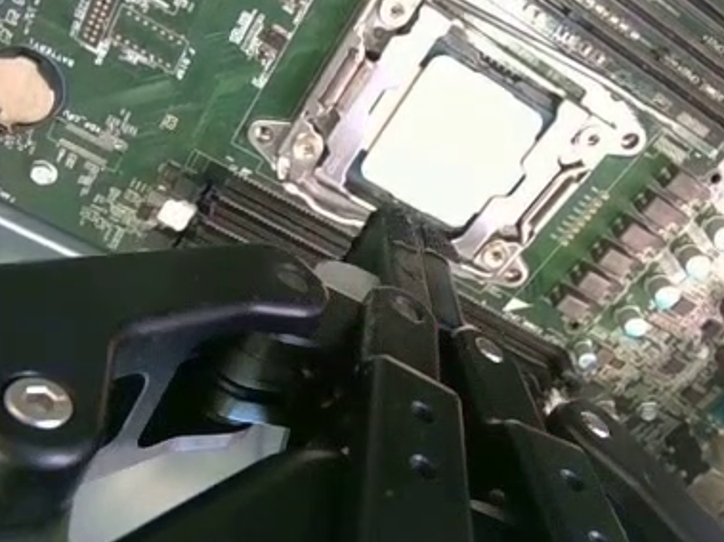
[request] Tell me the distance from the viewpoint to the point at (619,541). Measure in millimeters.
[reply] 84 mm.
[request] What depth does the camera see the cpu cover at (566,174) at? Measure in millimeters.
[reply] Estimated at 229 mm.
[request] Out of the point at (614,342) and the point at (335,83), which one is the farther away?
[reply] That would be the point at (614,342).
